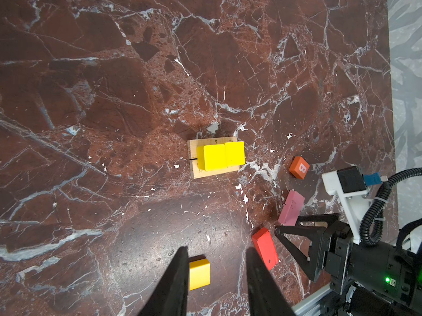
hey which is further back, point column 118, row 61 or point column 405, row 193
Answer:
point column 405, row 193
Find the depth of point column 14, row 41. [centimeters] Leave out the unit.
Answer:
19.3
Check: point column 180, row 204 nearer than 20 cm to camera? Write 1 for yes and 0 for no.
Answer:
0
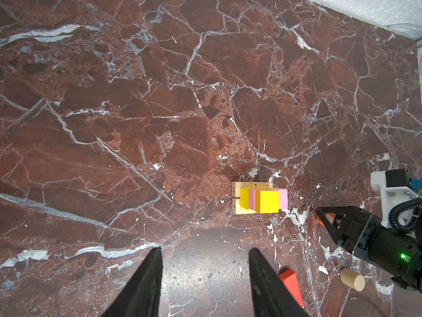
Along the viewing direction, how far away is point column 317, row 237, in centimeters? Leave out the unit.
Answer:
37.0
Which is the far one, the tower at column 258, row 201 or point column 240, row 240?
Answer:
point column 240, row 240
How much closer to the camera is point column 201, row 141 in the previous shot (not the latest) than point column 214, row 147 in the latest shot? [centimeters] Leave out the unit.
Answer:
6.0
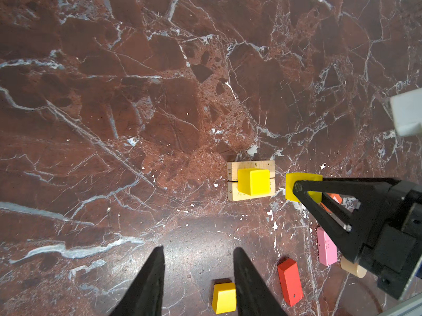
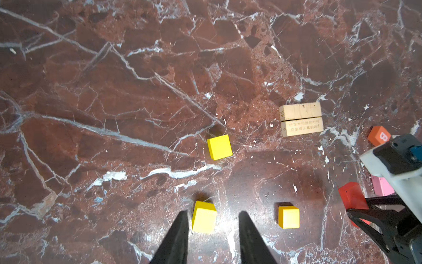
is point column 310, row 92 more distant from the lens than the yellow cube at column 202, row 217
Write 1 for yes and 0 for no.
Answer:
1
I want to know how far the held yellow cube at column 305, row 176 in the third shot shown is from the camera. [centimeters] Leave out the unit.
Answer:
22.0
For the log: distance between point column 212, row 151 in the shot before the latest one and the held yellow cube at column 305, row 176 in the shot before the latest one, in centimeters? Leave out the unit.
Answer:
12.1
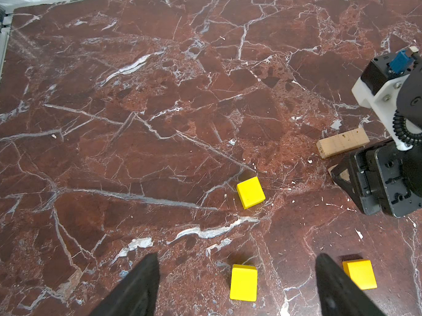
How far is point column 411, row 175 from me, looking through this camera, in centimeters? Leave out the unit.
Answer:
17.1
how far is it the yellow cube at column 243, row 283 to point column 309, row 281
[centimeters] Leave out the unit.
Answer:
9.1
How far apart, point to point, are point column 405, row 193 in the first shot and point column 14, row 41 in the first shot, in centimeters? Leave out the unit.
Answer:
88.0
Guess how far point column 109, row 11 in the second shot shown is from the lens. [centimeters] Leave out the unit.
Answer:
27.4
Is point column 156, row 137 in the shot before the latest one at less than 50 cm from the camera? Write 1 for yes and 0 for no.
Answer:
1
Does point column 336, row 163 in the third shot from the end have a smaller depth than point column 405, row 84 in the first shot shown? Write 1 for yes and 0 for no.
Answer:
1
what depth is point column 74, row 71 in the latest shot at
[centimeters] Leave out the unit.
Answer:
40.3
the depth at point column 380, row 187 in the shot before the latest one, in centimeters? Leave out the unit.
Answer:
29.8
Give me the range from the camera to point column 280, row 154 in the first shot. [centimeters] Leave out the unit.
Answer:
32.6
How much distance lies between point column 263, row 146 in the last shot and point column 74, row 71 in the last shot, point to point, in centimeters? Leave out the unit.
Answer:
35.8
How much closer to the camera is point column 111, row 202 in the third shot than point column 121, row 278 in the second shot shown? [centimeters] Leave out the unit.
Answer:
5.0
